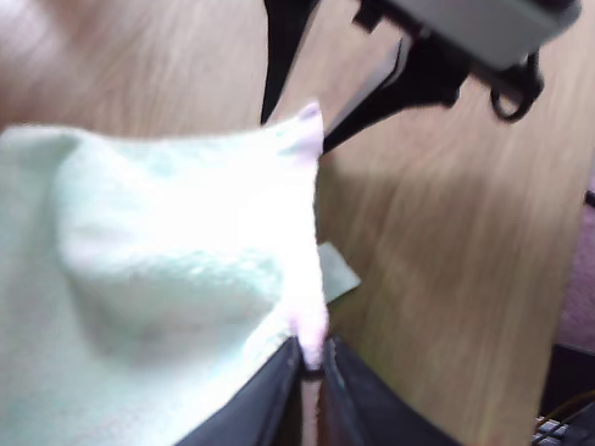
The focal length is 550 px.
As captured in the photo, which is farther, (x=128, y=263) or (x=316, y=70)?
(x=316, y=70)

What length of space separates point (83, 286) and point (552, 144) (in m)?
0.262

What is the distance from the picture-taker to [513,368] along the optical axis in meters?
0.257

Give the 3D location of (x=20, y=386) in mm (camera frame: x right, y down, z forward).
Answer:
(-134, 79, 266)

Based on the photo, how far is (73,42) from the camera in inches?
15.02

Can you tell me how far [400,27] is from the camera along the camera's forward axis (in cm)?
24.4

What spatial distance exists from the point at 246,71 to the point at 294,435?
0.927ft

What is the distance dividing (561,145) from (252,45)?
0.197m

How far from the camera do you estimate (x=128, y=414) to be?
0.843ft

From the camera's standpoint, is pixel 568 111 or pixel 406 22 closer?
pixel 406 22

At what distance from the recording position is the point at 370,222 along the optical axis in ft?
0.977

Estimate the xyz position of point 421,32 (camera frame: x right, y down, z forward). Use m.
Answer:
(0.053, -0.081, 0.238)

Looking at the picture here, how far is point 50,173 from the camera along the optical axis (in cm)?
31.7

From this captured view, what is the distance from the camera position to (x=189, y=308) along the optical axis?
0.267 metres

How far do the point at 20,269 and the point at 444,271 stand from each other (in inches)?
8.77

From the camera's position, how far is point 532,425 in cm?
24.6

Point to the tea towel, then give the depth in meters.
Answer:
[139,276], 0.269 meters

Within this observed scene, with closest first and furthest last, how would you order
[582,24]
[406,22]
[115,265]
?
[406,22]
[115,265]
[582,24]
